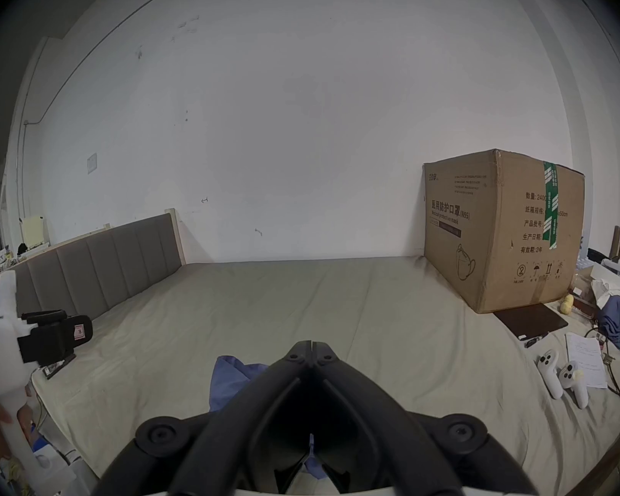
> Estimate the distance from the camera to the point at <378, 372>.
about 39.6 centimeters
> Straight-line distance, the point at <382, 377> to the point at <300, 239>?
about 87.3 centimeters
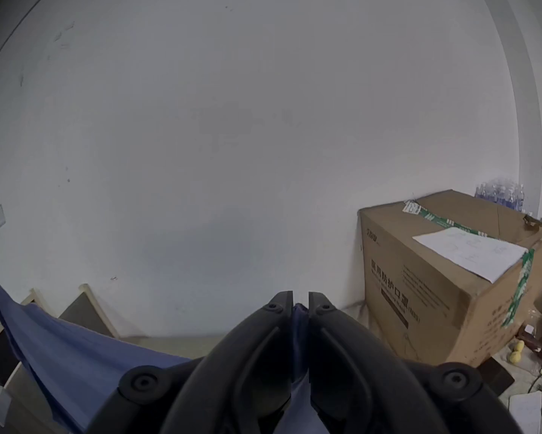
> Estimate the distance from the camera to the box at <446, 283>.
about 33.8 centimeters
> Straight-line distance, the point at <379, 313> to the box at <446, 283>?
about 51.6 centimeters
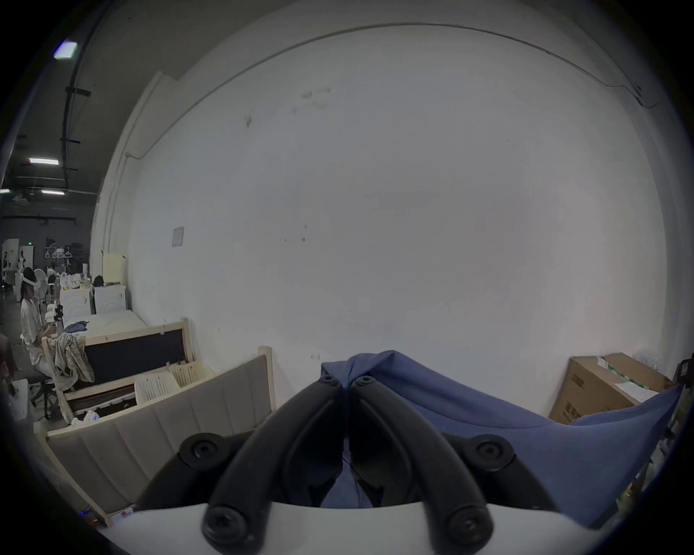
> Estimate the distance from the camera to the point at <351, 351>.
about 81.3 centimeters
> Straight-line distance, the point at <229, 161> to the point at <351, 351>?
about 132.4 centimeters
